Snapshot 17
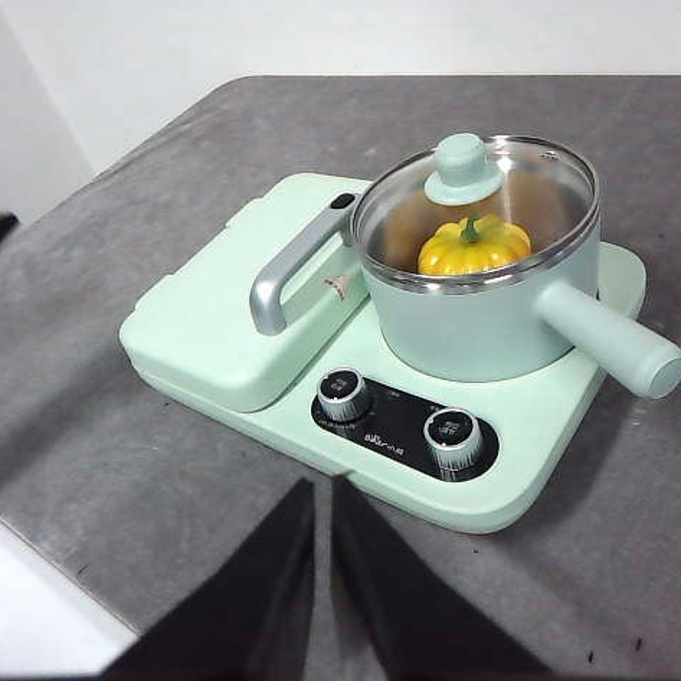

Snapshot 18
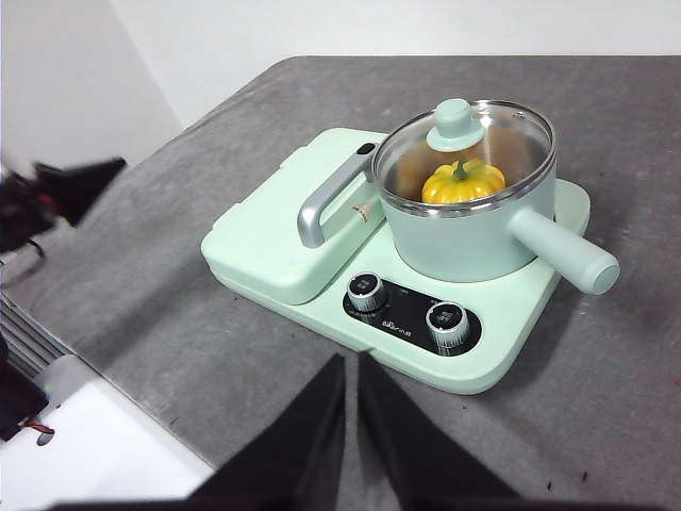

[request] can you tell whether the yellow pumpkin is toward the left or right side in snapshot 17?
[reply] Right
